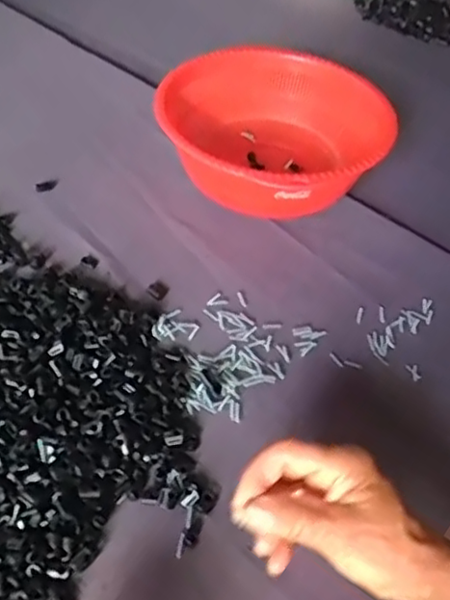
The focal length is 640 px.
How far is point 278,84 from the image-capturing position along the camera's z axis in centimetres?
74.0

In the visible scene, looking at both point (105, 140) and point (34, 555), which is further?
point (105, 140)

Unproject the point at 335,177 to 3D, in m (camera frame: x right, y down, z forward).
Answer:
(0.100, -0.111, 0.587)

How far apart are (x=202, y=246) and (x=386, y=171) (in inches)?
22.56

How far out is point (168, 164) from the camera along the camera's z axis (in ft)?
2.337

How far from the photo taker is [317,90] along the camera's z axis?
0.729 meters

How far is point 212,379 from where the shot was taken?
516 millimetres

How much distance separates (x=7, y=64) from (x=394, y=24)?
0.618 metres

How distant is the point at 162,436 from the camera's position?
1.542 ft

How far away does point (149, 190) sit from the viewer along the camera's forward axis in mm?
685

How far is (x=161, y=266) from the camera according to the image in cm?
60.8

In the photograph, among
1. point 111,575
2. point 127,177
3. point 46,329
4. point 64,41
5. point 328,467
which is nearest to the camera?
point 328,467

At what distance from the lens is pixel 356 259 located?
63.3 cm

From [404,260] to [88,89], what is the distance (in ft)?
1.443

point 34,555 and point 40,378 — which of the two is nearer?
point 34,555

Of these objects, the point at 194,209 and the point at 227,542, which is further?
the point at 194,209

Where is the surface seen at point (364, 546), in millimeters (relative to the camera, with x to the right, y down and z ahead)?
(75, 132, 343)

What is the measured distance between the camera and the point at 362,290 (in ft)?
1.987

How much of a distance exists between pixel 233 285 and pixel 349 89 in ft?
0.897

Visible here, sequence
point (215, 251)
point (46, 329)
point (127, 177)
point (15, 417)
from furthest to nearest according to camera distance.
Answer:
point (127, 177) → point (215, 251) → point (46, 329) → point (15, 417)

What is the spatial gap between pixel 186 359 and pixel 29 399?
0.130m

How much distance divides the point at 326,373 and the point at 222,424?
107 millimetres

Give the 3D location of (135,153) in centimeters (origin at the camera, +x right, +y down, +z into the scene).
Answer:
(-9.9, -16.2, 71.7)
